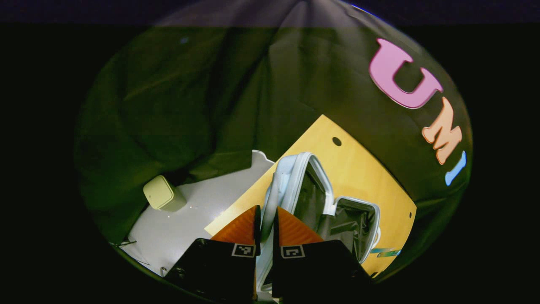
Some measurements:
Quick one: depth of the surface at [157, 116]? I'd estimate 331 mm.
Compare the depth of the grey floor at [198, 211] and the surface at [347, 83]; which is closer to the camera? The nearer one is the surface at [347, 83].
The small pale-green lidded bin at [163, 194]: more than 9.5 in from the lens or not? yes
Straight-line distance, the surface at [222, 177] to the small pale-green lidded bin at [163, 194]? About 528 mm, straight-line.
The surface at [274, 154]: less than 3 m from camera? yes
